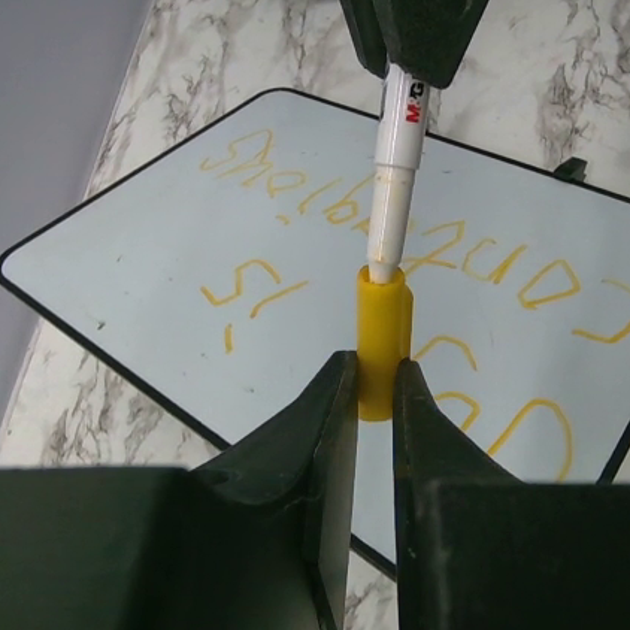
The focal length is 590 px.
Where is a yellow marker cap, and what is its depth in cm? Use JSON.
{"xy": [384, 303], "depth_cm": 13.5}
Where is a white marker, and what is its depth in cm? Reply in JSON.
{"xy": [403, 120], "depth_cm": 12.1}
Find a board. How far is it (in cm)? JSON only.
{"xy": [205, 273], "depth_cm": 38.7}
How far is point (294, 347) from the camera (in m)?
0.340
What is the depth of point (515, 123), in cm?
49.4
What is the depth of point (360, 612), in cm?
42.4
